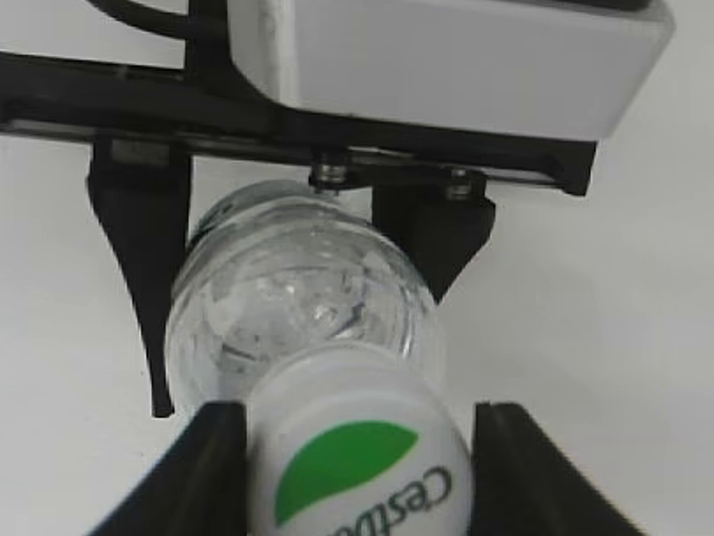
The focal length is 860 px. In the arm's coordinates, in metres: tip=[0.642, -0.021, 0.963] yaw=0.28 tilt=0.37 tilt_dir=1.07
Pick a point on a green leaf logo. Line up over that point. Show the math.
Green leaf logo: at (337, 462)
Spot straight below the gripper: (363, 469)
Error right in the picture ≈ -0.007 m
Error up in the picture ≈ 0.005 m
Picture right, in the arm's axes = (cos(yaw), sin(yaw)) = (cos(0.28), sin(0.28)) = (0.961, 0.276)
Picture up, in the arm's axes = (-sin(yaw), cos(yaw)) = (-0.276, 0.961)
Move = error right × picture right + error up × picture up = -0.007 × (0.961, 0.276) + 0.005 × (-0.276, 0.961) = (-0.008, 0.003) m
Goal = tip + move = (0.642, -0.021) + (-0.008, 0.003) = (0.634, -0.018) m
Distance to move = √((-0.008)² + 0.003²) = 0.009 m
Lined up already (within 0.02 m)? 0.009 < 0.02, so yes
